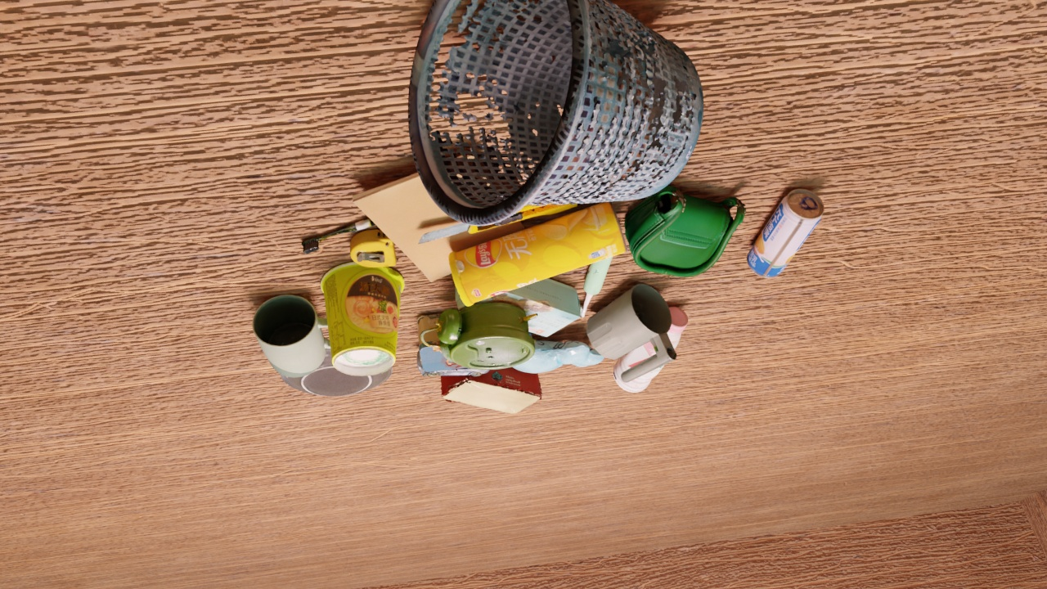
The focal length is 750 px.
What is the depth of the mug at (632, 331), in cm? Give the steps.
Edge pixels: (593, 349), (664, 299)
Physical size ≈ 13.1 cm
Size in pixels = √((664 − 593)² + (349 − 299)²) = 87 px
Depth = focal length × physical size / size in pixels = 750 × 13.1 / 87 = 112.9 cm
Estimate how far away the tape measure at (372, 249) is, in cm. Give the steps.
Edge pixels: (350, 247), (394, 247)
Physical size ≈ 5.5 cm
Size in pixels = 394 − 350 = 44 px
Depth = focal length × physical size / size in pixels = 750 × 5.5 / 44 = 93.8 cm
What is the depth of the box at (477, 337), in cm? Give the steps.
Edge pixels: (418, 358), (535, 339)
Physical size ≈ 17.9 cm
Size in pixels = √((535 − 418)² + (358 − 339)²) = 119 px
Depth = focal length × physical size / size in pixels = 750 × 17.9 / 119 = 112.8 cm
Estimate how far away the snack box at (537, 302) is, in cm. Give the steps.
Edge pixels: (492, 297), (581, 315)
Physical size ≈ 12.8 cm
Size in pixels = √((581 − 492)² + (315 − 297)²) = 91 px
Depth = focal length × physical size / size in pixels = 750 × 12.8 / 91 = 105.5 cm
